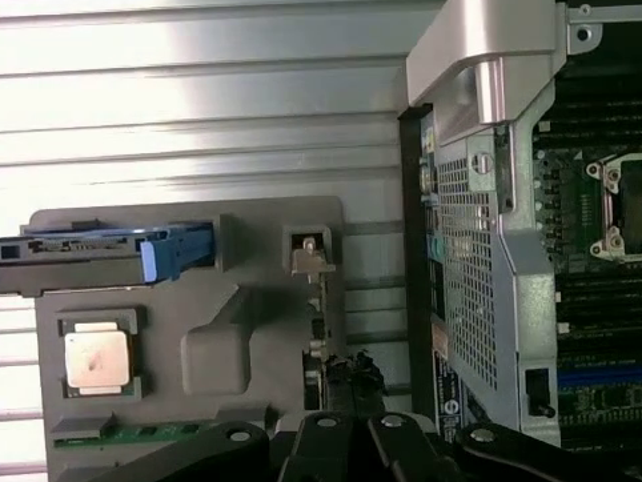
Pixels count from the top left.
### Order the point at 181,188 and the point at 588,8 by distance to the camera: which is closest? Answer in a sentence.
Between the point at 181,188 and the point at 588,8, the one closer to the camera is the point at 588,8.

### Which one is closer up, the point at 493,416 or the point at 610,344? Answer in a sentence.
Between the point at 493,416 and the point at 610,344, the one more in the foreground is the point at 493,416.

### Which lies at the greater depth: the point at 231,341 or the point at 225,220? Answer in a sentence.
Between the point at 231,341 and the point at 225,220, the one lying at greater depth is the point at 225,220.

